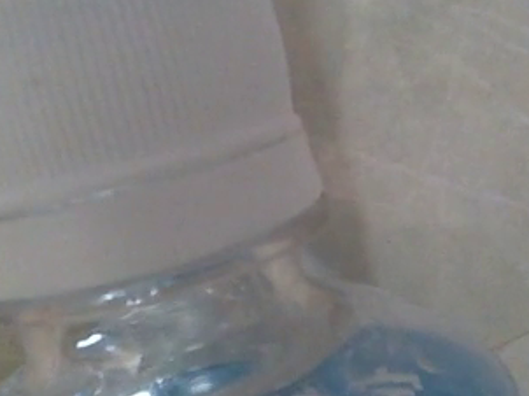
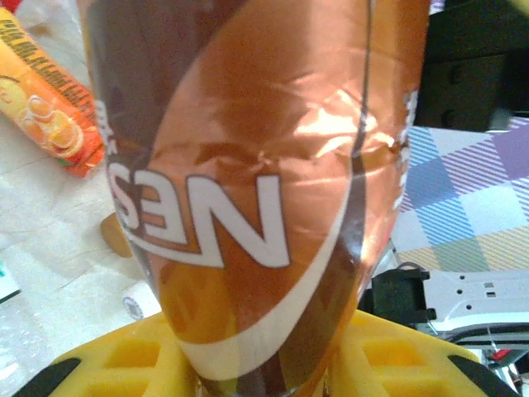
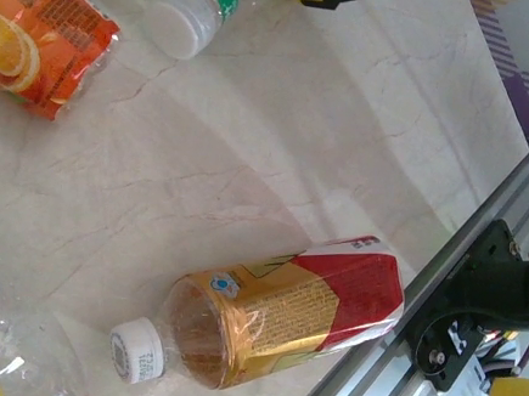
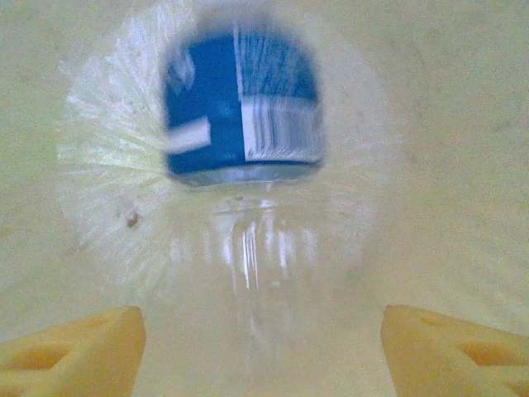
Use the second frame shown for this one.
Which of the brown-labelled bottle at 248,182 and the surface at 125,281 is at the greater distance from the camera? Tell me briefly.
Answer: The surface at 125,281 is further.
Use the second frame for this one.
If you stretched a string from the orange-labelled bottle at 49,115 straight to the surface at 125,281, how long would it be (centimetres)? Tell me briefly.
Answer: Best guess: 15.0 cm.
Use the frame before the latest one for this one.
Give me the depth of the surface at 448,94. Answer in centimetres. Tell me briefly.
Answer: Estimated at 51.0 cm.
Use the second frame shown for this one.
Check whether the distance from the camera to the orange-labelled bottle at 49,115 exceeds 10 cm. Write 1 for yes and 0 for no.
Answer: 1
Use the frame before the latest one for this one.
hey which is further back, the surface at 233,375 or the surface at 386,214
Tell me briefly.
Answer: The surface at 386,214 is farther.
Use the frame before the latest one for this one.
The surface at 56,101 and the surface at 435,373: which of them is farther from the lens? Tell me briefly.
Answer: The surface at 435,373 is further away.
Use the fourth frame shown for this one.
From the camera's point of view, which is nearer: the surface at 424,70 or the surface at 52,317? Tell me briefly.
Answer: The surface at 424,70, I think.
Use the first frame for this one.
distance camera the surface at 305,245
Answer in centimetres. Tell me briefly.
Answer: 9.2 cm or so.
